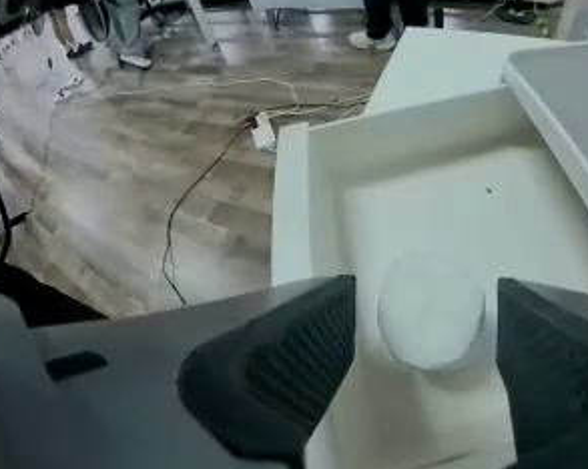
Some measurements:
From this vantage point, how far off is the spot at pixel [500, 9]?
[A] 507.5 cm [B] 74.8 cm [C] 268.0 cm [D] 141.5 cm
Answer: D
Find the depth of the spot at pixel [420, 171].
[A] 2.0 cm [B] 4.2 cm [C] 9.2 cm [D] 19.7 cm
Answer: D
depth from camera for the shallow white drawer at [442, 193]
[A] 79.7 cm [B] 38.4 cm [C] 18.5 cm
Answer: C
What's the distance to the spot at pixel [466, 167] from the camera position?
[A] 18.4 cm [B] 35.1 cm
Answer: A
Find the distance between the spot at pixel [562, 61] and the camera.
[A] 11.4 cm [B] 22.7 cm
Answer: A
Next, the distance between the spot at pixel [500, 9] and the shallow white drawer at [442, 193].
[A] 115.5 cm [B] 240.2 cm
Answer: B
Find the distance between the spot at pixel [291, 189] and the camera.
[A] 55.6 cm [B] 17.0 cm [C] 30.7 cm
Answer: B
